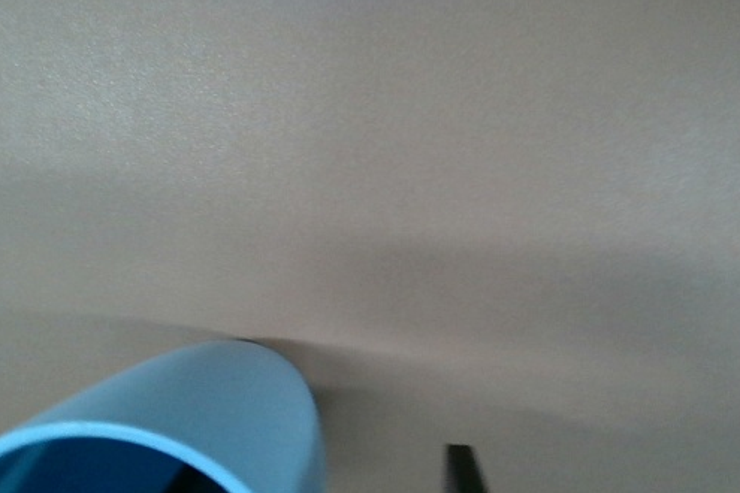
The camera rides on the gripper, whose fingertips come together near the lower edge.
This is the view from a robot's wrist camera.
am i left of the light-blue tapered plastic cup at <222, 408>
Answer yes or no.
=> no
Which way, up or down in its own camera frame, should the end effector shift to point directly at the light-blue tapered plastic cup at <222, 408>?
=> up
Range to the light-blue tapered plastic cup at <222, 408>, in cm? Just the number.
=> 12.3
